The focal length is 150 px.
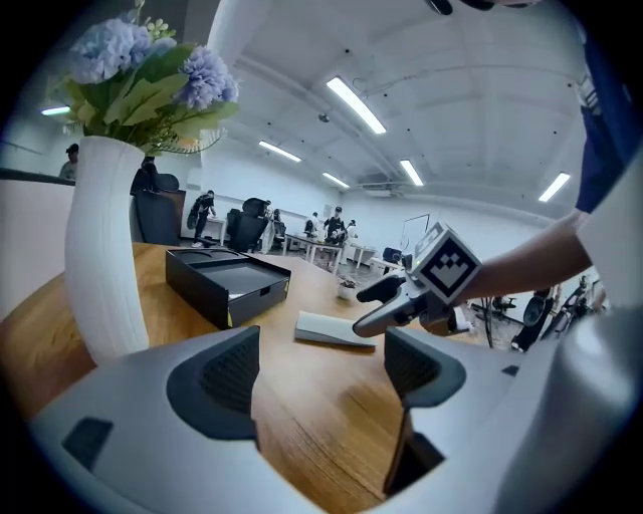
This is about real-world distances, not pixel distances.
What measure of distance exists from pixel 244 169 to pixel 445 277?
17.721ft

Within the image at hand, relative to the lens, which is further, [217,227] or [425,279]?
[217,227]

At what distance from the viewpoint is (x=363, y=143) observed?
3304mm

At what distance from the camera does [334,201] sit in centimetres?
606.9

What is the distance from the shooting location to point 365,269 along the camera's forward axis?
509.2cm

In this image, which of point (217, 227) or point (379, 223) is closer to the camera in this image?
point (217, 227)

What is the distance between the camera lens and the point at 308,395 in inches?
5.87

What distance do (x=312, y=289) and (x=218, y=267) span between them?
11.87 inches

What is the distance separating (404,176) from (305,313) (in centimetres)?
550.2

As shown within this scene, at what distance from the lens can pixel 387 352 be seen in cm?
7.8

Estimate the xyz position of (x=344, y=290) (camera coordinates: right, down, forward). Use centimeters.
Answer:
(6.5, 11.4, 47.9)

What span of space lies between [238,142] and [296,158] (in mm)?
1951

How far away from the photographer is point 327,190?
5834 mm

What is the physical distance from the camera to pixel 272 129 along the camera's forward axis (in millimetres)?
3294

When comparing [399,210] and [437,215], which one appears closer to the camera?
[437,215]

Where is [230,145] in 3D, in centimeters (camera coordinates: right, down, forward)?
(-280.0, -331.9, 353.4)

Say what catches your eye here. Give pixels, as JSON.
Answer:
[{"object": "glasses case", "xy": [333, 328]}]

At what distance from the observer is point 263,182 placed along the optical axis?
177.43 inches
